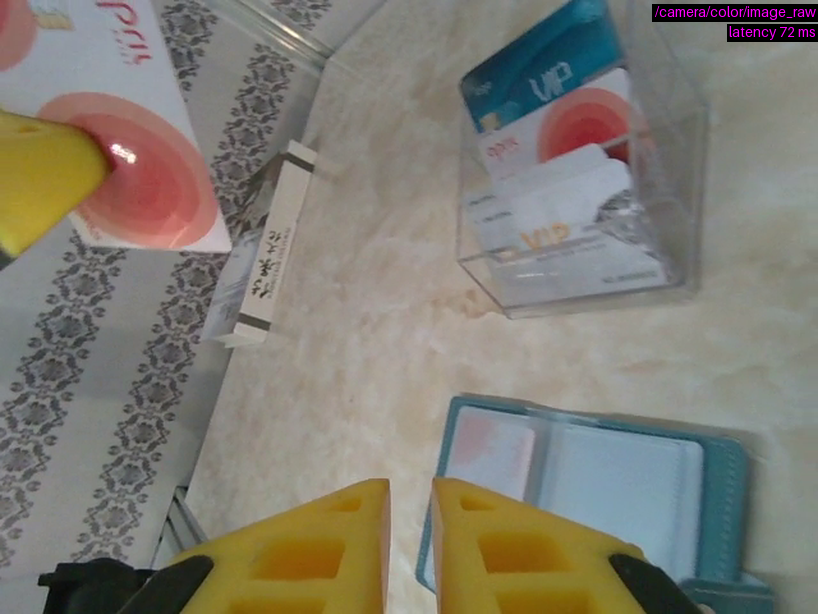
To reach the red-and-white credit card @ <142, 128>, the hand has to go left.
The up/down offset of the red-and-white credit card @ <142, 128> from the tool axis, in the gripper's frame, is 6 centimetres up.
